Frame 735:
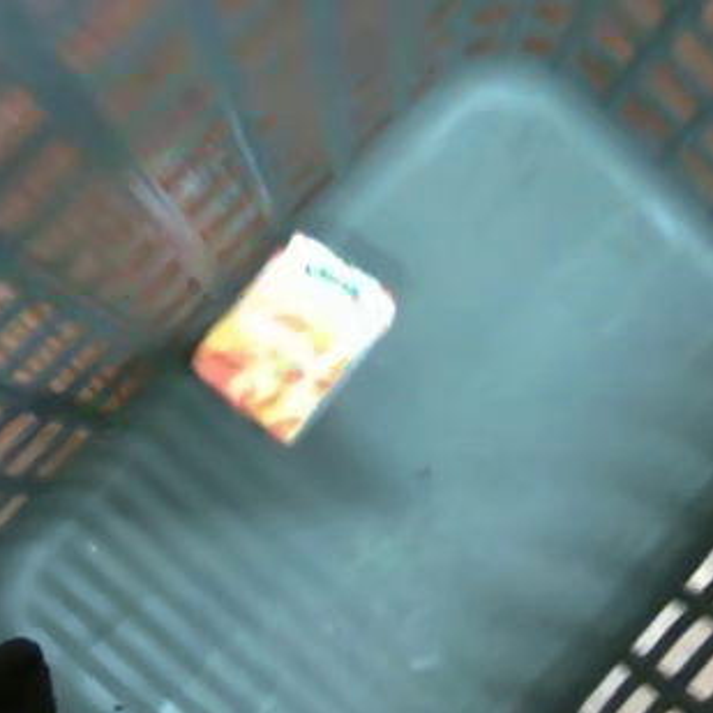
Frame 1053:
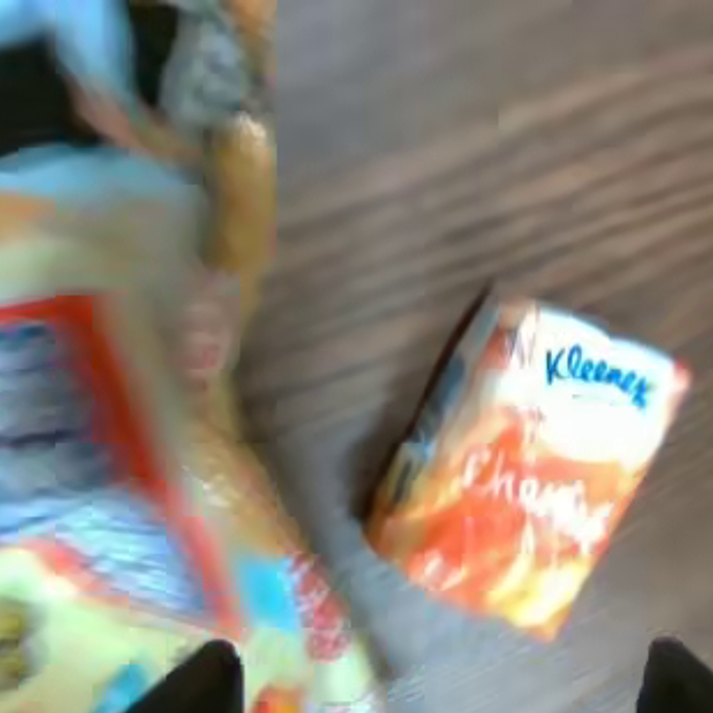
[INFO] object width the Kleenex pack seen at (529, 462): 0.055 m
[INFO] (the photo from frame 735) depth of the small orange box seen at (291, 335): 0.309 m
